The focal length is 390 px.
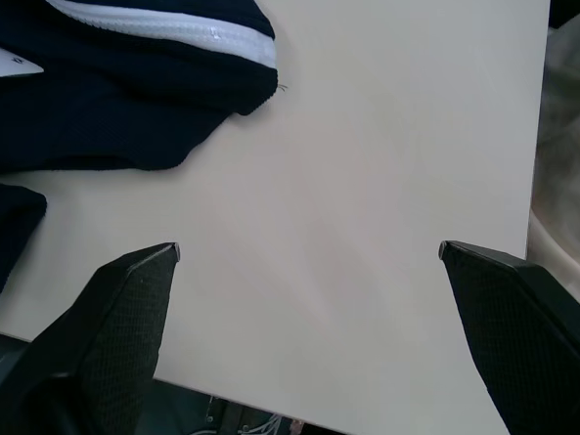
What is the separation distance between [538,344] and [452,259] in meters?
0.035

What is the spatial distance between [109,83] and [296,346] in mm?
154

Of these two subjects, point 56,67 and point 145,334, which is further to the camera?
point 56,67

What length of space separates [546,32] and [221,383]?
31.7 cm

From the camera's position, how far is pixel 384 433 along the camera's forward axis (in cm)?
17.0

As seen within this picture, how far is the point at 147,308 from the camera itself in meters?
0.079

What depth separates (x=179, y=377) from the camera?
6.38 inches

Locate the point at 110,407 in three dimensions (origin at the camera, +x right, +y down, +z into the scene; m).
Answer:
(-0.029, 0.031, 0.062)

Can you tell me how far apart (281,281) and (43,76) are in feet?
0.494

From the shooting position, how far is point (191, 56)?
0.611 feet

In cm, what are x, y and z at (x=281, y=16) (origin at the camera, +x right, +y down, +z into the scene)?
(-0.5, -12.2, 23.3)

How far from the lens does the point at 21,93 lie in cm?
17.6

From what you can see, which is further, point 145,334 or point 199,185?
point 199,185

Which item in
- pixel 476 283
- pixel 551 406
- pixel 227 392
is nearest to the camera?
pixel 551 406

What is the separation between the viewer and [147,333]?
0.079 m

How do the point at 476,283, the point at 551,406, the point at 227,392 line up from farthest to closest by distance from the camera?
the point at 227,392
the point at 476,283
the point at 551,406

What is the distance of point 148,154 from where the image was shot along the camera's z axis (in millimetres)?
180

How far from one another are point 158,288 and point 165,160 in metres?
0.110

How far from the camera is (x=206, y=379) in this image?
0.164 metres

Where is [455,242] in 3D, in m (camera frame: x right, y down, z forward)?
(0.042, 0.007, 0.100)

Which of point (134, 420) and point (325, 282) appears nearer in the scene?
point (134, 420)

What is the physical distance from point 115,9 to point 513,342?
190 mm

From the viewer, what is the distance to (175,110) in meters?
0.193
